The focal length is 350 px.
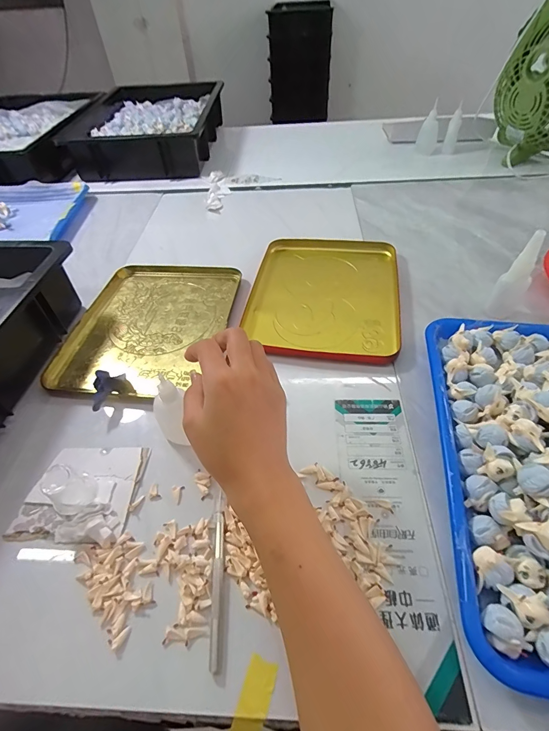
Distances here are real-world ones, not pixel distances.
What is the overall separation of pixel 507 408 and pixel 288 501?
224 mm

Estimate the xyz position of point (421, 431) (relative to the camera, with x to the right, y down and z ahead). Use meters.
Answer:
(0.149, 0.067, 0.358)

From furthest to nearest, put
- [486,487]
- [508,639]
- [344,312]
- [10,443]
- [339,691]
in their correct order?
1. [344,312]
2. [10,443]
3. [486,487]
4. [508,639]
5. [339,691]

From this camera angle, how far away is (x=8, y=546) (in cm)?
30.9

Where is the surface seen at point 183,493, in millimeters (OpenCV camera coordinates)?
(-85, 120, 332)

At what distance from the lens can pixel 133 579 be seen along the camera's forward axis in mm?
286

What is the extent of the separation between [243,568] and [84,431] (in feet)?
0.733

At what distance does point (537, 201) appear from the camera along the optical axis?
2.291 feet

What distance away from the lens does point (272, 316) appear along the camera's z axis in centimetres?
48.6

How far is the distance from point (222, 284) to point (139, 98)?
0.832 m

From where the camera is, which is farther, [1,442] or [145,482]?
[1,442]

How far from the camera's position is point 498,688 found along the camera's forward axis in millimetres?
232

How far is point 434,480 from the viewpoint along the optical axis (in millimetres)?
324

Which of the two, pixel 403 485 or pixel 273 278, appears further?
pixel 273 278

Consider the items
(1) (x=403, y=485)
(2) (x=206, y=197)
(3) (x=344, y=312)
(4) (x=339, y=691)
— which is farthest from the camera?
(2) (x=206, y=197)

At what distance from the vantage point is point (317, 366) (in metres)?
0.416

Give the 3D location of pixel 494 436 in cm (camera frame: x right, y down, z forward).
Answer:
(18.5, 6.0, 29.9)

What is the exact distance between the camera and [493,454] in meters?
0.288

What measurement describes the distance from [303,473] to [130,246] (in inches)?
21.07

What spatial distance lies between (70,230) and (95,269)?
0.148m

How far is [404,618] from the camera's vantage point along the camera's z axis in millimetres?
261

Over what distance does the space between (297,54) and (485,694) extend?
79.13 inches

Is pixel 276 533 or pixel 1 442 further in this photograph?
pixel 1 442
